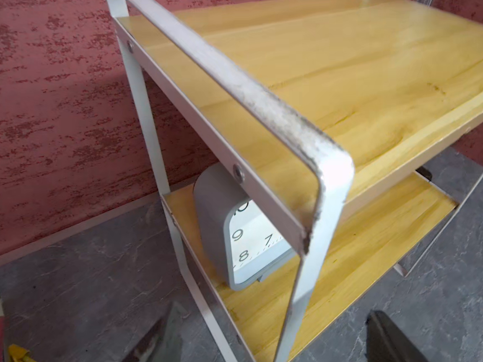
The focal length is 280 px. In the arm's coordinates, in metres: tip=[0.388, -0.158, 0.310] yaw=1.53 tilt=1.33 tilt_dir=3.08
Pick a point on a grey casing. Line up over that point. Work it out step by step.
Grey casing: at (221, 195)
Spot straight below the gripper: below the picture
Offset right in the picture ≈ -0.031 m
Offset up in the picture ≈ 0.095 m
Picture right, in the arm's axes = (cos(yaw), sin(yaw)) = (cos(1.53), sin(1.53)) = (0.041, 0.999)
Picture up, in the arm's axes = (-sin(yaw), cos(yaw)) = (-0.999, 0.041)
Move = offset right × picture right + offset up × picture up = -0.031 × (0.041, 0.999) + 0.095 × (-0.999, 0.041) = (-0.096, -0.027) m
New position = tip + move = (0.388, -0.158) + (-0.096, -0.027) = (0.292, -0.185) m
Length of the move = √((-0.096)² + (-0.027)²) = 0.100 m
Lined up before the move (within 0.02 m)? 0.100 ≥ 0.02, so no
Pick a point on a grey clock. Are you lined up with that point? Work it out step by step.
Grey clock: at (246, 247)
Spot straight below the gripper: below the picture
Offset right in the picture ≈ -0.012 m
Offset up in the picture ≈ 0.097 m
Picture right, in the arm's axes = (cos(yaw), sin(yaw)) = (cos(1.53), sin(1.53)) = (0.041, 0.999)
Picture up, in the arm's axes = (-sin(yaw), cos(yaw)) = (-0.999, 0.041)
Move = offset right × picture right + offset up × picture up = -0.012 × (0.041, 0.999) + 0.097 × (-0.999, 0.041) = (-0.097, -0.008) m
New position = tip + move = (0.388, -0.158) + (-0.097, -0.008) = (0.291, -0.166) m
Length of the move = √((-0.097)² + (-0.008)²) = 0.097 m
Lined up (within 0.02 m)? 0.097 ≥ 0.02, so no
